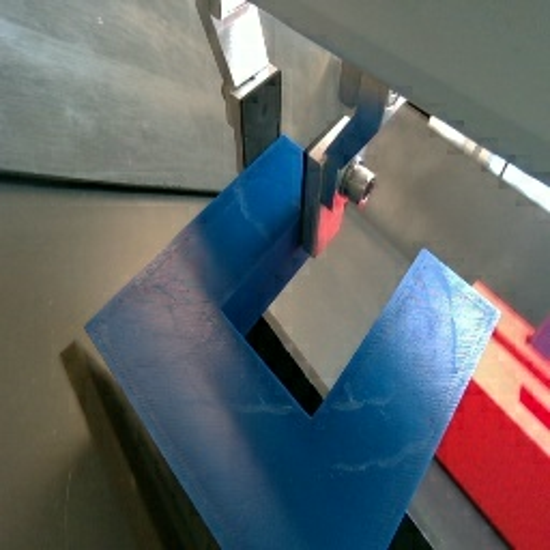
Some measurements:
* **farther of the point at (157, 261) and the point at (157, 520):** The point at (157, 261)
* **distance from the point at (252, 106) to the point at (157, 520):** 15.5 centimetres
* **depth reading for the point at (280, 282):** 19.7 centimetres
